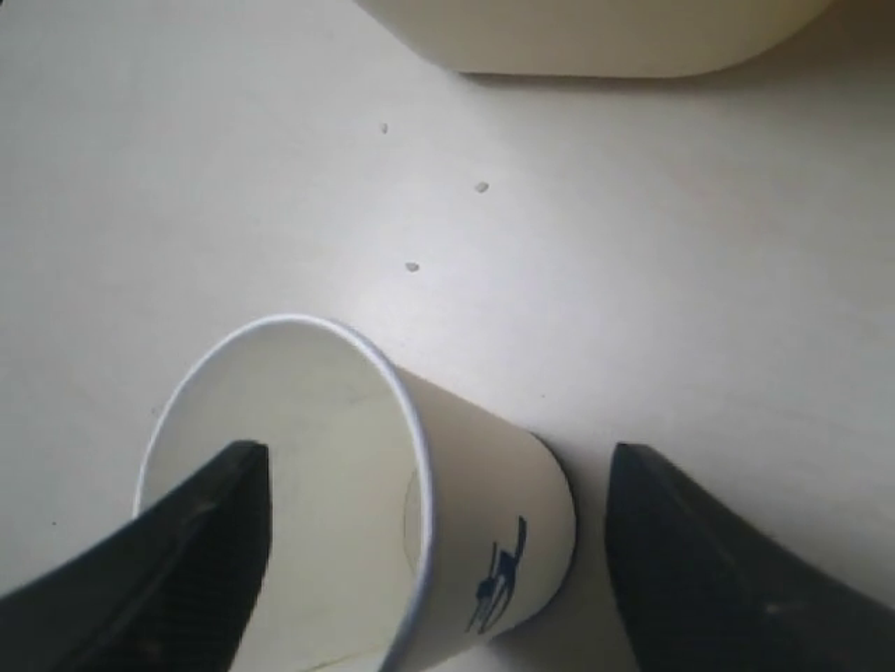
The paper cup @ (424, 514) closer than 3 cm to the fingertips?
Yes
